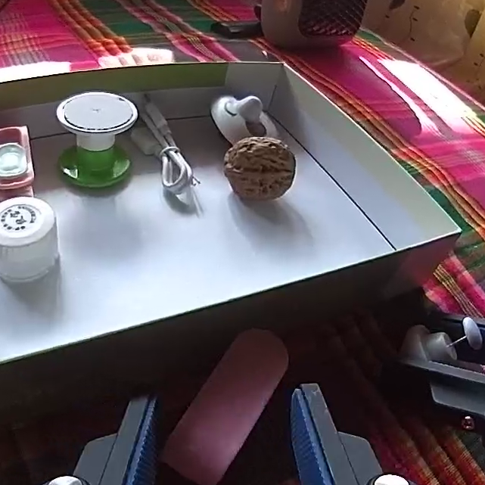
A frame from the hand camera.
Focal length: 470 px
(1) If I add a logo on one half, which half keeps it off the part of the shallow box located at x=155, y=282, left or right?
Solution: right
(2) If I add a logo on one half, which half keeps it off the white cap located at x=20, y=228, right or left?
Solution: right
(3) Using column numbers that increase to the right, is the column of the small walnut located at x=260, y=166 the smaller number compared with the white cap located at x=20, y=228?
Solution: no
